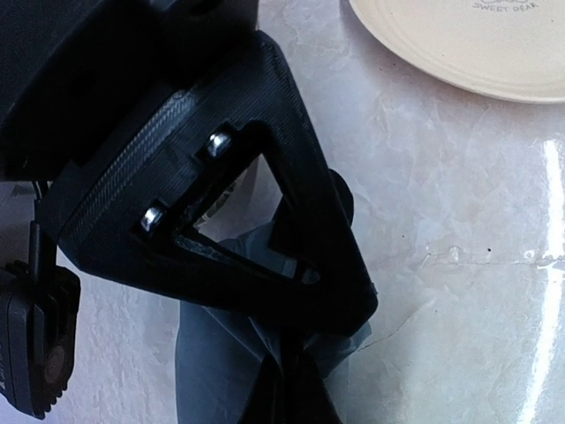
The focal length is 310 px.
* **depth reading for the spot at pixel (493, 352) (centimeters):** 12.3
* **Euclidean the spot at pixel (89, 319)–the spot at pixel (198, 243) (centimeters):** 35.4
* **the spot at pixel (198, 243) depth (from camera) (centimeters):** 6.7
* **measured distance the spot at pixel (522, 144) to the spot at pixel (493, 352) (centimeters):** 10.9
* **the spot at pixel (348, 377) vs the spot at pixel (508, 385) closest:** spot at pixel (508, 385)
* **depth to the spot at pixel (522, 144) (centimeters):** 12.8
